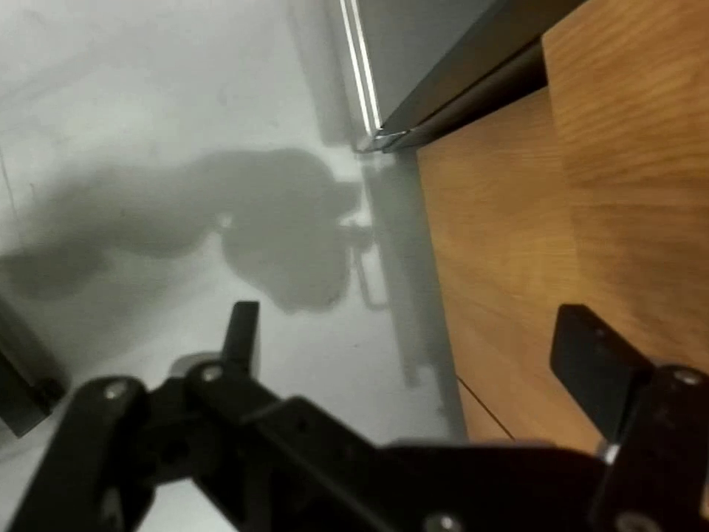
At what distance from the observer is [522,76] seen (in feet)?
1.253

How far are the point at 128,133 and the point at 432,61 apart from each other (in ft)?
2.370

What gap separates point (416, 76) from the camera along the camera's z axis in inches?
14.87

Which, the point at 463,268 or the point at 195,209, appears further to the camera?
the point at 195,209

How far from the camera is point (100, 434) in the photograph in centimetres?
9.0

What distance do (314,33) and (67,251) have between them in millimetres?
567

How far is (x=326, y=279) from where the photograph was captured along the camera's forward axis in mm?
953

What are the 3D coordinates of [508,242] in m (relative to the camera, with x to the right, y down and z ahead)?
(0.139, -0.021, 0.506)

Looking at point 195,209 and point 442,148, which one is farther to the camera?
point 195,209

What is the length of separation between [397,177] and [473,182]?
14.65 inches

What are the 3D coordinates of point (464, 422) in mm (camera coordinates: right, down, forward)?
(198, 285, 1008)

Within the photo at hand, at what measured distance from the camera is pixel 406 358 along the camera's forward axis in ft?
3.223

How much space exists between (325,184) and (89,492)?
87.4 cm

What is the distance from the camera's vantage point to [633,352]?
0.134 m

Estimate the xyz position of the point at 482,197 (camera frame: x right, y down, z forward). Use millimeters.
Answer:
(129, -69, 561)

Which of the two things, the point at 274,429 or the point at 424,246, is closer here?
the point at 274,429

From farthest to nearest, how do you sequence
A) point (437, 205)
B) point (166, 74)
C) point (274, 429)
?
1. point (166, 74)
2. point (437, 205)
3. point (274, 429)

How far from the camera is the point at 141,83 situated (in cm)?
89.1

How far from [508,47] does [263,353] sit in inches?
29.75

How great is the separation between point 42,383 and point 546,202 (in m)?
0.873

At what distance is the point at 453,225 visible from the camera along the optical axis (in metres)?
0.697

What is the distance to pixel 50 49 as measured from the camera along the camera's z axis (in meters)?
0.873

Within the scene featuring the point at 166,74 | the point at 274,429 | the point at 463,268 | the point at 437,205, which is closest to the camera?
the point at 274,429
